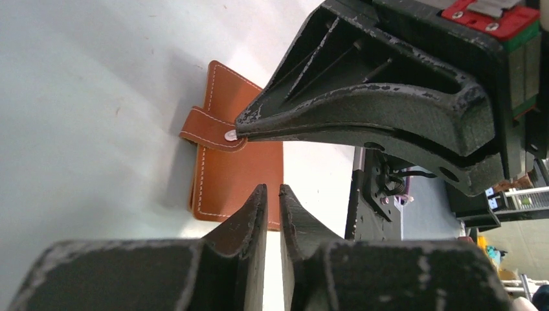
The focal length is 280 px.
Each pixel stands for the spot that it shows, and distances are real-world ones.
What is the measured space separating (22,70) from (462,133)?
16.9 cm

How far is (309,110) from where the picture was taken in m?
0.12

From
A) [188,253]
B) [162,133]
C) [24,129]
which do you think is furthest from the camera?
[162,133]

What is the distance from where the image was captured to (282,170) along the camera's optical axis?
0.21m

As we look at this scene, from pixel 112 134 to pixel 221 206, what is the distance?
69 mm

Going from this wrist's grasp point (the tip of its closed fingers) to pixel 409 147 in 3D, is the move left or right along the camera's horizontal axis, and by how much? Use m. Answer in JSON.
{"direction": "right", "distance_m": 0.051}

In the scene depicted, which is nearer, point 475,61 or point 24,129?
point 475,61

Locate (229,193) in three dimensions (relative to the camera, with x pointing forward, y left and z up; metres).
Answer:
(0.169, 0.028, -0.022)

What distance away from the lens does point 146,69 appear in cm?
16.5

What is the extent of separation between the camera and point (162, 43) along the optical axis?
0.587 ft

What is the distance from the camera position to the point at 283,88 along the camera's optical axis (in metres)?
0.15

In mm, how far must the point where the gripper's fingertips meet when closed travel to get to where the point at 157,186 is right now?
63

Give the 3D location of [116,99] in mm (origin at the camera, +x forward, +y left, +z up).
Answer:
(147, 85, 30)

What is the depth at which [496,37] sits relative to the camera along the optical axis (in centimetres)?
6.0

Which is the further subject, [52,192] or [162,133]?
[162,133]

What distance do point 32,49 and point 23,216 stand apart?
74mm

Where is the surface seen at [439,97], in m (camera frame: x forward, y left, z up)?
(0.071, -0.042, 0.015)

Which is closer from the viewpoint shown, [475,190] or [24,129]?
[475,190]

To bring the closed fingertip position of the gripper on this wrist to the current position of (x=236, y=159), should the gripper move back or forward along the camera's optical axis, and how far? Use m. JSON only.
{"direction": "forward", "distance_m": 0.031}

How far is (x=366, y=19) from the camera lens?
4.23 inches

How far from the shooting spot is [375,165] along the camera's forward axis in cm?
36.5

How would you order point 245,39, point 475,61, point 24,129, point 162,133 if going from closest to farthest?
point 475,61, point 24,129, point 162,133, point 245,39

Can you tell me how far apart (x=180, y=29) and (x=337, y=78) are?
12.7cm

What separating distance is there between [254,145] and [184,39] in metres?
0.09

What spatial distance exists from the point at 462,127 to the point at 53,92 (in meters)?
0.16

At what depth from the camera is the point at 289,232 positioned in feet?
0.27

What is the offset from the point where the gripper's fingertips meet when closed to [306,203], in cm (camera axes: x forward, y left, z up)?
(10.0, -2.9, -2.5)
